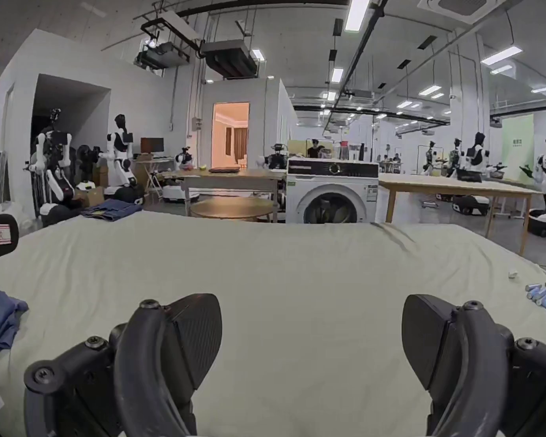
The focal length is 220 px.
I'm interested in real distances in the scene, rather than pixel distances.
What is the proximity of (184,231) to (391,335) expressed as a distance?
2.575ft

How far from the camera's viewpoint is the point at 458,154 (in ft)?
12.205

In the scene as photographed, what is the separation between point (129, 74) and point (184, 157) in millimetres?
2970

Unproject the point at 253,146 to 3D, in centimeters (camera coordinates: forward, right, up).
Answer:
(618.0, -58.2, 202.5)

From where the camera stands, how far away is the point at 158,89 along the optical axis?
16.374 ft

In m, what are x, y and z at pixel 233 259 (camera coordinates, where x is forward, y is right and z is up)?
(0.650, -0.116, -0.119)

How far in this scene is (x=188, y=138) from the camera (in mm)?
5741

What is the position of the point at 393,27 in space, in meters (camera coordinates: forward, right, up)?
(4.359, 3.432, 5.761)

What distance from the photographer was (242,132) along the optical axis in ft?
21.641

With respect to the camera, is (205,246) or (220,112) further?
(220,112)

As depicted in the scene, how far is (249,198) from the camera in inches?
86.23

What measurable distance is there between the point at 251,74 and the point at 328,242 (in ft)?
20.574

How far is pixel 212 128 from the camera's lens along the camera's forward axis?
617.7 centimetres

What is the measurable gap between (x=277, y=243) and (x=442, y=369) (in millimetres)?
715

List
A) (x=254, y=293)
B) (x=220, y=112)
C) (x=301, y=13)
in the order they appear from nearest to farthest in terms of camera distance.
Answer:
(x=254, y=293) → (x=301, y=13) → (x=220, y=112)

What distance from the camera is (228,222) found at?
100.6 centimetres

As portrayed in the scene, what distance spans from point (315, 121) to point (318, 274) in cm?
796.4

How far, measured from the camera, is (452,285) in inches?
16.63

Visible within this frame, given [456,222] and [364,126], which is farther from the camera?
[364,126]

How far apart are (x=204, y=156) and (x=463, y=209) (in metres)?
6.626

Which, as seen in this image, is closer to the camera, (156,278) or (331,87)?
(156,278)

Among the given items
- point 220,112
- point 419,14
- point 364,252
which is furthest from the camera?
point 220,112

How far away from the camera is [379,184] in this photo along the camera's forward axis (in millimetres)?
1310
